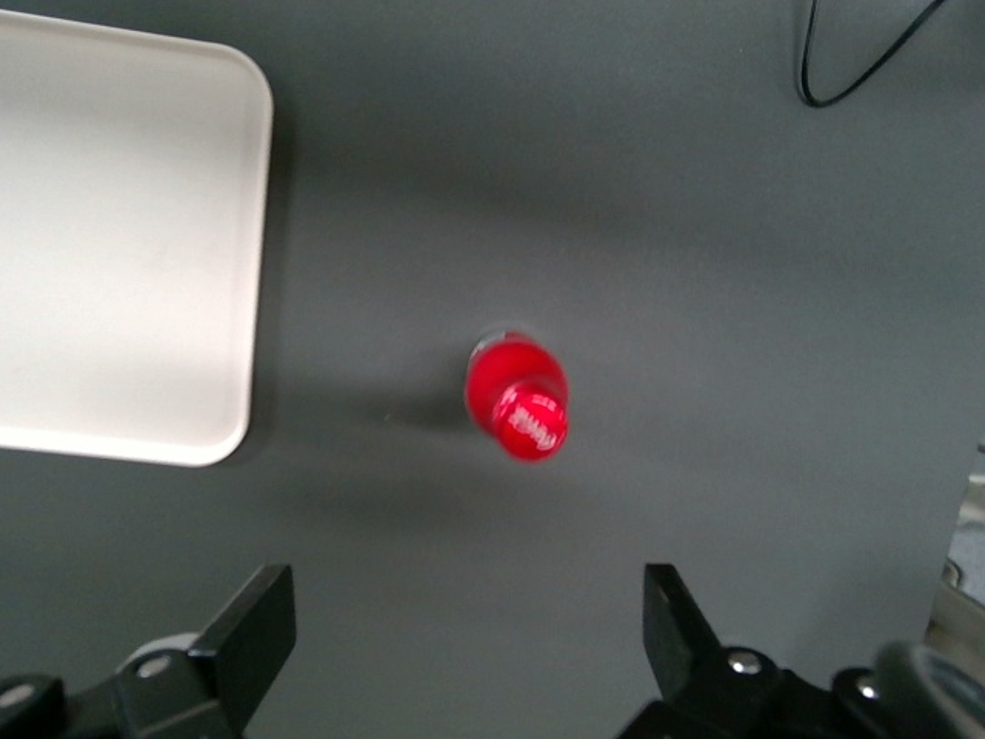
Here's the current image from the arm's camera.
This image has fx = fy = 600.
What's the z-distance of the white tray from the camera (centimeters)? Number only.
36.7
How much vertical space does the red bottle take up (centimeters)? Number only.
17.9
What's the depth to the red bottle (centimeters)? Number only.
22.6
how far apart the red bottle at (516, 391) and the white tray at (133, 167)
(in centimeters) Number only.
30.7
